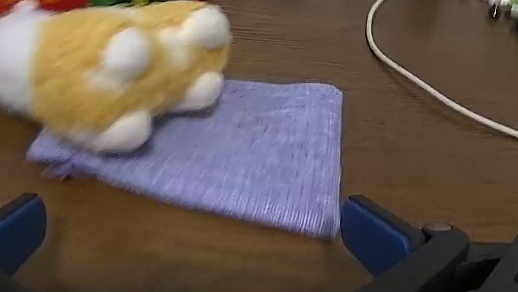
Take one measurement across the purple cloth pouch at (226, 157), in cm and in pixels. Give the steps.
Real span ≈ 14.6 cm
Edges: (28, 150), (341, 162)
Span in pixels = √((341 - 28)² + (162 - 150)²) = 313 px
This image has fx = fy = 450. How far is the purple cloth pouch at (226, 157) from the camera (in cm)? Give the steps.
Depth = focal length · real span / span in pixels = 450 · 14.6 / 313 = 21.0 cm
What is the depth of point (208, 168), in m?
0.198
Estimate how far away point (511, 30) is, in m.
0.382
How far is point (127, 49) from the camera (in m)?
0.173
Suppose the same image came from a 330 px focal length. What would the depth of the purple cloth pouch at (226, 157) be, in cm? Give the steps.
Depth = focal length · real span / span in pixels = 330 · 14.6 / 313 = 15.4 cm
